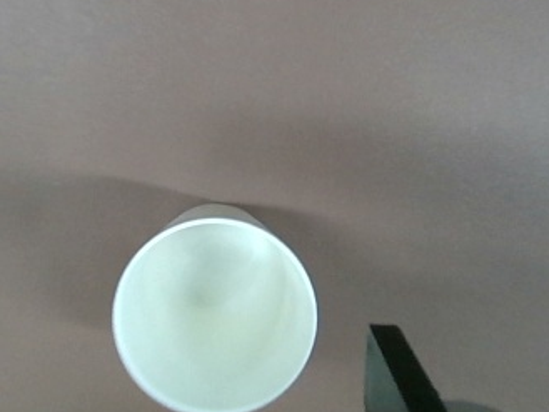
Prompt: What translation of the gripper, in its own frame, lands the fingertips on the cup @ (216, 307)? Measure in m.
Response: Right: 0.010 m, down: 0.047 m, forward: 0.155 m.

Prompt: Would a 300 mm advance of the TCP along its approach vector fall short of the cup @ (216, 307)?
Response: No.

